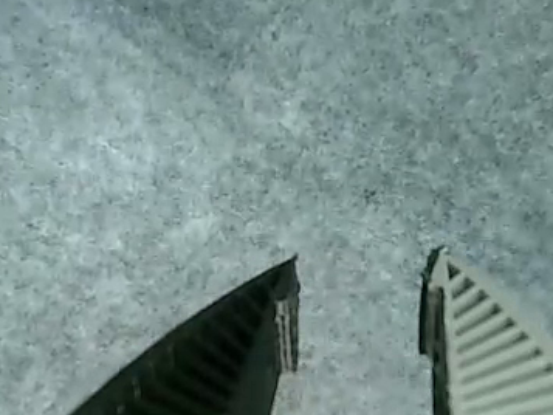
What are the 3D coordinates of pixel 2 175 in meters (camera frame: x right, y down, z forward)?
(-0.057, -0.007, 0.151)

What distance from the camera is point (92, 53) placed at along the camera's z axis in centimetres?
14.1

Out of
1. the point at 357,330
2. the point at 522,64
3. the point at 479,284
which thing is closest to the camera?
the point at 479,284

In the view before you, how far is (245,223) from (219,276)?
1.4 cm

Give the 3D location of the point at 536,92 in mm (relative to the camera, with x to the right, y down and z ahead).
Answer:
(52, -23, 137)

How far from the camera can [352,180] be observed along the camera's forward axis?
146 millimetres

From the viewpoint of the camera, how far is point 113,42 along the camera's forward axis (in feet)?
0.458

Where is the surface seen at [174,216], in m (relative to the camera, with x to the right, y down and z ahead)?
(-0.022, 0.002, 0.151)

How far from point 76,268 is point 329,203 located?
5.7 cm

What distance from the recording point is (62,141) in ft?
0.483

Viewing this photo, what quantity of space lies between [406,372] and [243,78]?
0.077 metres

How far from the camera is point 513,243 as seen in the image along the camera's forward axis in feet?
0.488

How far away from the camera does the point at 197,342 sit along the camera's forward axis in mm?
110

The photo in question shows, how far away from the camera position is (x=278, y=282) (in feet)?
0.420

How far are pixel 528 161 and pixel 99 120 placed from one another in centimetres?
8.9

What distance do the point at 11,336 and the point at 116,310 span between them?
0.99 inches

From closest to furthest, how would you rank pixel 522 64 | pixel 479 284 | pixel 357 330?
pixel 479 284, pixel 522 64, pixel 357 330

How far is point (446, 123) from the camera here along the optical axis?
0.141 m

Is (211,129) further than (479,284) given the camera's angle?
Yes

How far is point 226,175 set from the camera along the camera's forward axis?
0.484ft

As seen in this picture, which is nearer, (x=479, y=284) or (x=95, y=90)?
(x=479, y=284)

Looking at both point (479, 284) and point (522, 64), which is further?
point (522, 64)

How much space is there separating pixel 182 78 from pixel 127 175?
0.024 m
